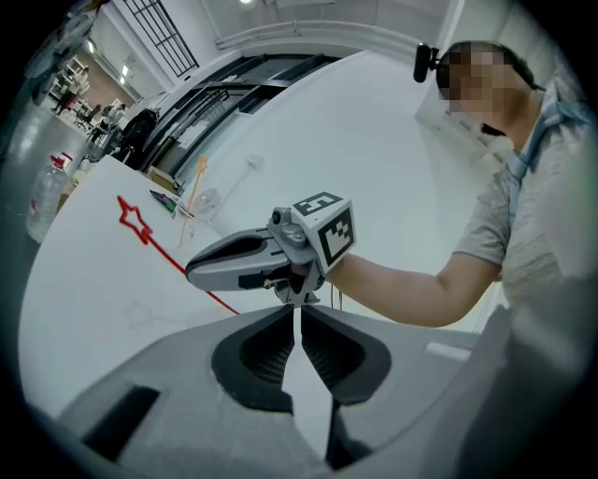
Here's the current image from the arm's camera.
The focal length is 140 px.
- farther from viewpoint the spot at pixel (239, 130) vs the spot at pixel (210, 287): The spot at pixel (239, 130).
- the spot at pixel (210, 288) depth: 5 inches.
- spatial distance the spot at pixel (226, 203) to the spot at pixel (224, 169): 11 inches.
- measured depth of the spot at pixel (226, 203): 32 inches.
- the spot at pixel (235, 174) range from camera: 33 inches.
